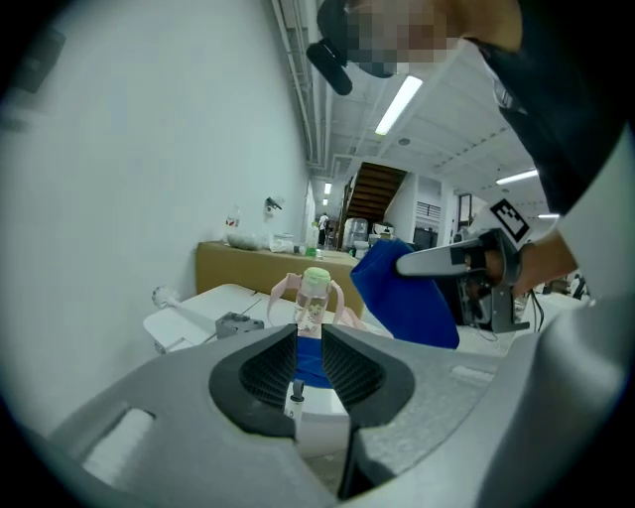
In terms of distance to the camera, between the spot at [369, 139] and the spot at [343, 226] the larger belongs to the spot at [343, 226].
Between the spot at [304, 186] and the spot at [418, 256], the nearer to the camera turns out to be the spot at [418, 256].
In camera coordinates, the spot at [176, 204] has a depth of 0.48 m.
